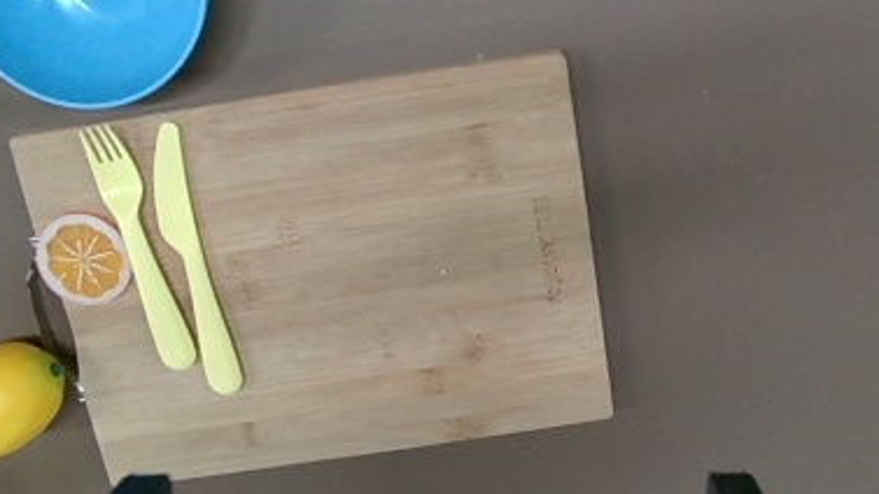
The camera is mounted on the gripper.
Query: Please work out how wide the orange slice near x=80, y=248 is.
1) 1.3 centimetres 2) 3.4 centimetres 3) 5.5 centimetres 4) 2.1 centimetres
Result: 3) 5.5 centimetres
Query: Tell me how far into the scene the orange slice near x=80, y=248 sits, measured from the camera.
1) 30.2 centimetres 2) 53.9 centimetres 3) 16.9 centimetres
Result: 2) 53.9 centimetres
